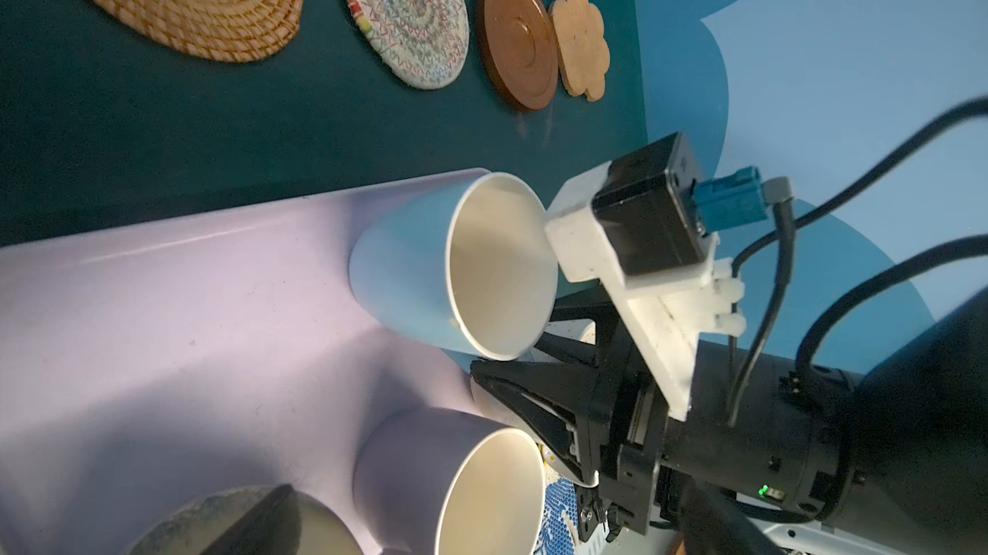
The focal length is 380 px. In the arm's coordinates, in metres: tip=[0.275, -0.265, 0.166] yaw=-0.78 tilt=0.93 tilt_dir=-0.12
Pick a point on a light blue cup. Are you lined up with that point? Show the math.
Light blue cup: pixel (424, 270)
Where the gripper would land if lowered vertically: (269, 392)
Gap right in the picture ≈ 0.035 m
Gap up in the picture ≈ 0.057 m
Picture right, in the arm's axes = (cos(yaw), sin(yaw)) = (cos(-0.78), sin(-0.78)) = (0.711, -0.703)
Picture up, in the arm's axes = (-sin(yaw), cos(yaw)) = (0.703, 0.711)
Move = gap right * picture right + gap up * picture up = 0.035 * (0.711, -0.703) + 0.057 * (0.703, 0.711) = (0.065, 0.016) m
Goal = tip + move = (0.275, -0.265) + (0.065, 0.016) = (0.340, -0.249) m
Distance to move = sqrt(0.065^2 + 0.016^2) = 0.067 m
Lined up (within 0.02 m)? 0.067 >= 0.02, so no
